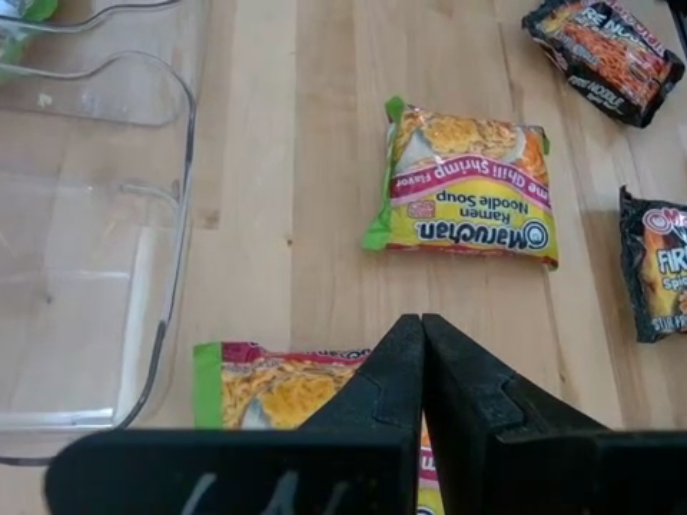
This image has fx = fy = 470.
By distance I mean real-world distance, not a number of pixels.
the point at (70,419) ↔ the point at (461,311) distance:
9.4 inches
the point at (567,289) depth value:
13.4 inches
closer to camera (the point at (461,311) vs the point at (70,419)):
the point at (70,419)
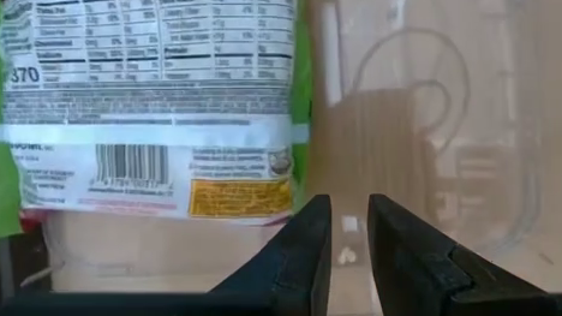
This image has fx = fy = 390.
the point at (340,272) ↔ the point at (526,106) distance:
4.0 inches
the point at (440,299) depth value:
2.4 inches
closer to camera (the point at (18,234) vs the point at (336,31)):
the point at (336,31)
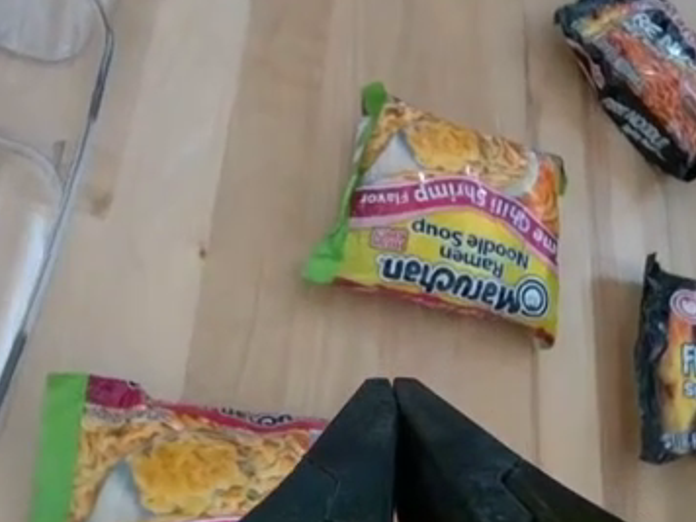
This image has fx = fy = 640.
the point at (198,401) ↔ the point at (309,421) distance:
2.0 inches
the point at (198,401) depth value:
10.9 inches
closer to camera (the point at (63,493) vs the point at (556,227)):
the point at (63,493)
